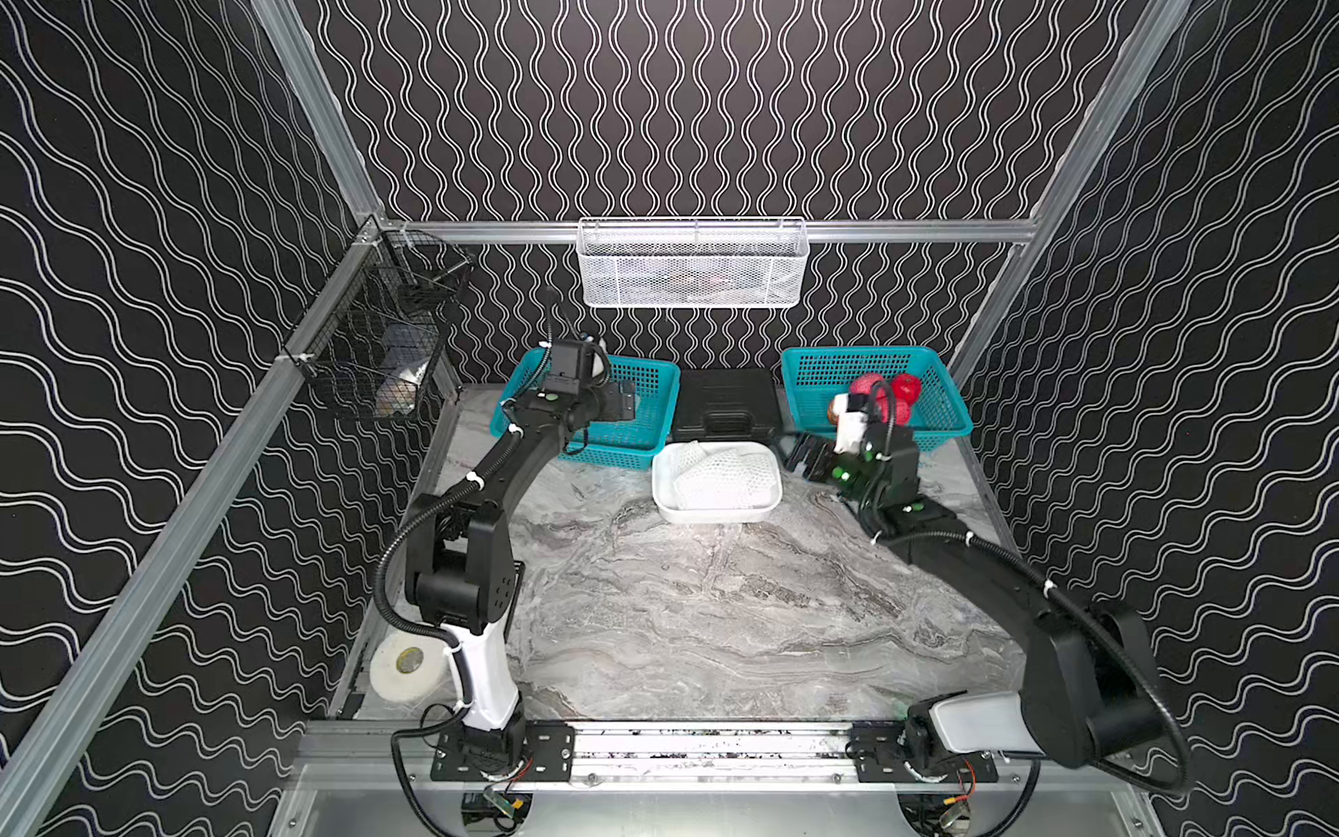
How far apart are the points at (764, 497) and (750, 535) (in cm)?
7.7
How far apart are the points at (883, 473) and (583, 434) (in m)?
0.451
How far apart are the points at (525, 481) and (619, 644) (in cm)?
40.2
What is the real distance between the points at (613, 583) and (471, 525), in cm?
46.7
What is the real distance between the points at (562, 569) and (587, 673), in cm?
18.9
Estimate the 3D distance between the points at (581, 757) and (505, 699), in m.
0.206
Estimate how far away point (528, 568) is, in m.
0.946
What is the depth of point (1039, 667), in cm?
45.2
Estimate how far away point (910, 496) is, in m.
0.679
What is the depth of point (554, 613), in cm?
89.3
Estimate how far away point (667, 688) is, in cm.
82.1
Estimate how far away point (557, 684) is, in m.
0.824
